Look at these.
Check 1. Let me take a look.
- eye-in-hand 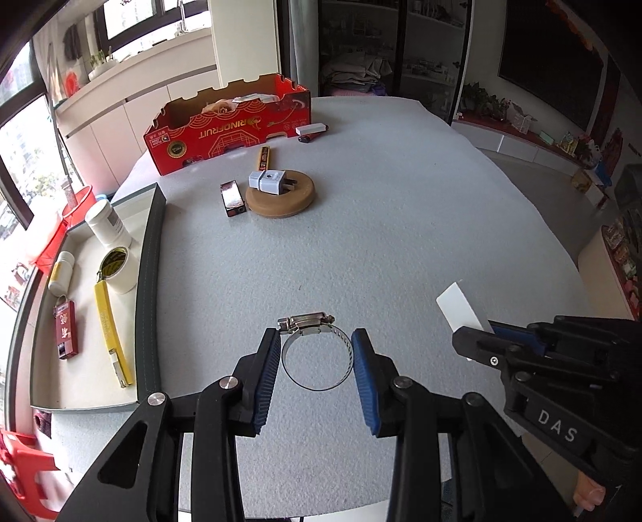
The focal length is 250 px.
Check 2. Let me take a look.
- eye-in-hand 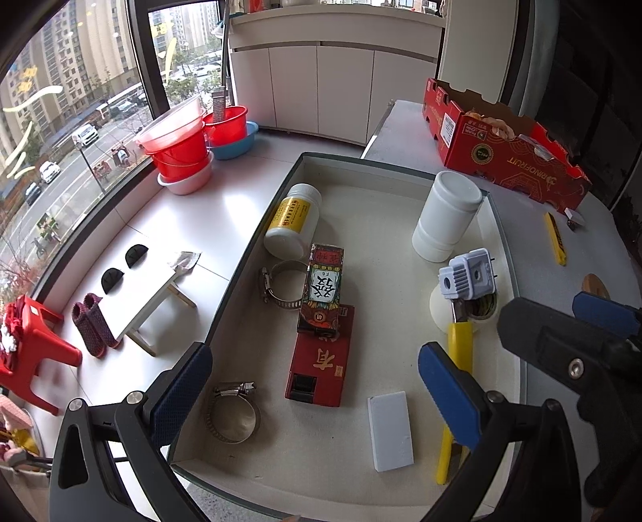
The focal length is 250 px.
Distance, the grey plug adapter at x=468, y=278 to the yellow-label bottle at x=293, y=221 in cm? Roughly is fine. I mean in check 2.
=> distance from the grey plug adapter at x=468, y=278 to the yellow-label bottle at x=293, y=221 is roughly 12 cm
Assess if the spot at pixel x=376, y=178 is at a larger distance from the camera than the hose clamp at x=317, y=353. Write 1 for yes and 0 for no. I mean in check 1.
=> 1
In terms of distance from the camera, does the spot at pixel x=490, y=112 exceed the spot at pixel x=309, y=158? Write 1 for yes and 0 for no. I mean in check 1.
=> 1
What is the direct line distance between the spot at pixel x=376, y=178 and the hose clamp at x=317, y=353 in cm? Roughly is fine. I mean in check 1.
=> The distance of the spot at pixel x=376, y=178 from the hose clamp at x=317, y=353 is about 25 cm.
